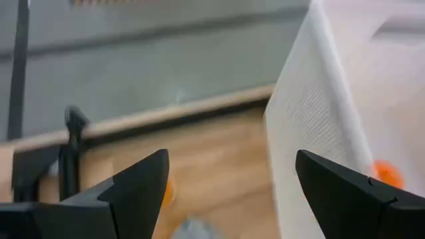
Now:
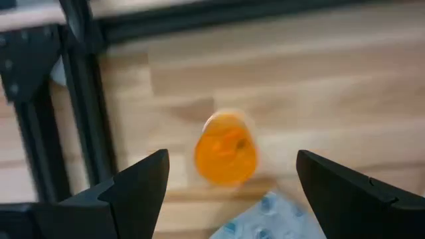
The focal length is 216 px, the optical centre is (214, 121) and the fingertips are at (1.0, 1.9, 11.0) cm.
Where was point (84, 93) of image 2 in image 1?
[69, 178]
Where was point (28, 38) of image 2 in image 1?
[37, 151]
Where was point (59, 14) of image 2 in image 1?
[64, 138]
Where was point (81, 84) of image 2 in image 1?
[68, 173]
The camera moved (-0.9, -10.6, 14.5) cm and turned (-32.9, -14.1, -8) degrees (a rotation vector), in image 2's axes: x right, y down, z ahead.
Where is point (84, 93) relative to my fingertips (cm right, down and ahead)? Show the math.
Match in image 1: (69, 178)
Lens distortion: small
Corrected for the turn = (69, 178) rotated by (32.9, 14.1, 8) degrees = (136, 35)
Disparity in y = 35 - 93 = -58 px
Pixels from centre = 35 - 121 = -86 px
Depth = (focal length * move down - pixels from centre * move ahead) / disparity = (216 * (-10.6) - (-86) * 14.5) / (-58) = (-2289.6 - (-1247)) / (-58) = -1042.6 / (-58) = 18.0 cm
Right of the camera = (x - centre x) * depth / focal length = (84 - 214) * 18.0 / 216 = -10.8 cm
Down from the camera = (y - centre y) * depth / focal length = (93 - 121) * 18.0 / 216 = -2.3 cm
From the fingertips = (right, down, depth) - fingertips = (-10.8, -2.3, 18.0) - (1.0, 1.9, 11.0) = (-11.8, -4.2, 7.0) cm
Would the fingertips close on that exact spot? no
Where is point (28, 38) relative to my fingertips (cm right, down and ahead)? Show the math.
Match in image 1: (37, 151)
Lens distortion: small
Corrected for the turn = (37, 151) rotated by (32.9, 14.1, 8) degrees = (105, 4)
Disparity in x = 105 - 28 = 77 px
Pixels from centre = 105 - 214 = -109 px
Depth = (focal length * move right - pixels from centre * move ahead) / disparity = (216 * (-0.9) - (-109) * 14.5) / 77 = (-194.4 - (-1580.5)) / 77 = 1386.1 / 77 = 18.0 cm
Right of the camera: about -15.7 cm
Down from the camera: about -7.1 cm
From the fingertips = (right, down, depth) - fingertips = (-15.7, -7.1, 18.0) - (1.0, 1.9, 11.0) = (-16.7, -9.0, 7.0) cm
Would the fingertips close on that exact spot? no
